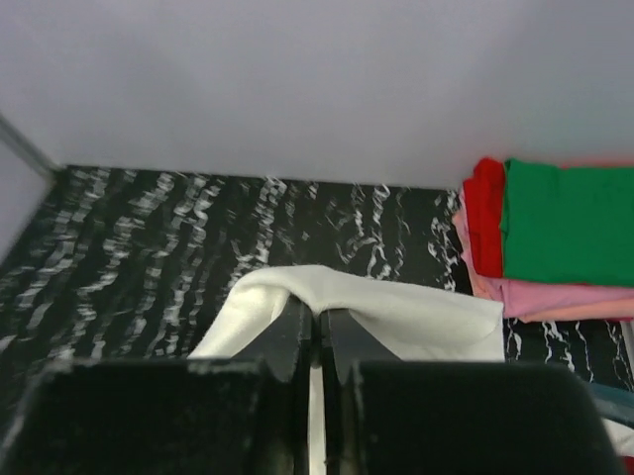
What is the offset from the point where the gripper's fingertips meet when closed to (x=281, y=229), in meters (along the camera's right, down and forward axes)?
(-0.071, -0.043, 0.575)

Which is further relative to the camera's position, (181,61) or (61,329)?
(61,329)

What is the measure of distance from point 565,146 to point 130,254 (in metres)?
0.772

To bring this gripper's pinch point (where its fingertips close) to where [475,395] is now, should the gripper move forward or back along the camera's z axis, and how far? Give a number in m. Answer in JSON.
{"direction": "back", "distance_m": 0.117}

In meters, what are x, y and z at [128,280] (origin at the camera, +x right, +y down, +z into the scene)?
(-0.351, 0.071, 0.702)

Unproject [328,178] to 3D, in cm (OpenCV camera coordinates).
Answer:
(1.5, -12.5, 76.8)

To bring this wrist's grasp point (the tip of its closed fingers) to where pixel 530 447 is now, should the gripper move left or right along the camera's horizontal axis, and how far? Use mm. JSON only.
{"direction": "right", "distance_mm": 18}

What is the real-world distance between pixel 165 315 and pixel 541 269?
1.906ft

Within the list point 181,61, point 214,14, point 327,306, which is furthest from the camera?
point 181,61

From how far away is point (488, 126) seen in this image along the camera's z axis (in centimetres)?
58.8

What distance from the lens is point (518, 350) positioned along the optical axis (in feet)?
1.872

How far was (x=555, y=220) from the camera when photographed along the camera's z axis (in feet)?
1.734

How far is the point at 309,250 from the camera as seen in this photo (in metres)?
0.695

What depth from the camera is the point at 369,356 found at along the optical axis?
80 mm

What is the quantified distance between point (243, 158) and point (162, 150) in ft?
0.555

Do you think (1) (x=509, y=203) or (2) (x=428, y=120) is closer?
(1) (x=509, y=203)

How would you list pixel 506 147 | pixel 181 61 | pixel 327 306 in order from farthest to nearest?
1. pixel 506 147
2. pixel 181 61
3. pixel 327 306

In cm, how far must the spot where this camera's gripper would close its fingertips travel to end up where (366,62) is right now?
46.7

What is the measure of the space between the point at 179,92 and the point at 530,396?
2.294ft

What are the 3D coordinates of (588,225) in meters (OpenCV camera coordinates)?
(0.361, -0.023, 0.518)

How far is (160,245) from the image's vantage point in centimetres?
73.4

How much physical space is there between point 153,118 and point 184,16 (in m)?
0.235

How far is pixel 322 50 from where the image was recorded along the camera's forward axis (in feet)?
1.720

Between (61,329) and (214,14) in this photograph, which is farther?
(61,329)

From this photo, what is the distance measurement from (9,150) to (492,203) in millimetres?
940

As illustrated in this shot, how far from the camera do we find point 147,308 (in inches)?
26.34

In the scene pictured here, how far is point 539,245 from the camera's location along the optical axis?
51.6 centimetres
